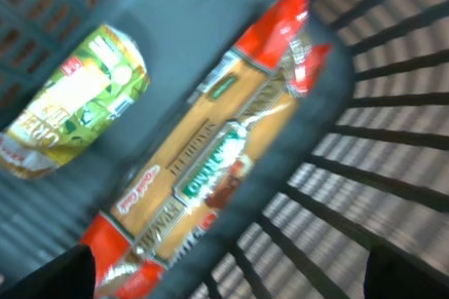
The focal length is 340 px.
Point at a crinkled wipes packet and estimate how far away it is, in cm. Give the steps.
Pixel: (98, 82)
Endpoints: (9, 170), (135, 44)
Size in pixels = √((135 − 9)² + (170 − 44)²) = 178 px
True size ≈ 13.8 cm
Depth = focal length × true size / size in pixels = 340 × 13.8 / 178 = 26.4 cm
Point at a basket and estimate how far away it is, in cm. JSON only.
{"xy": [402, 167], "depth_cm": 20.7}
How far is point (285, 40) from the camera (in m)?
0.268
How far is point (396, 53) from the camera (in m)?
0.264
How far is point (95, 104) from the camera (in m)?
0.264
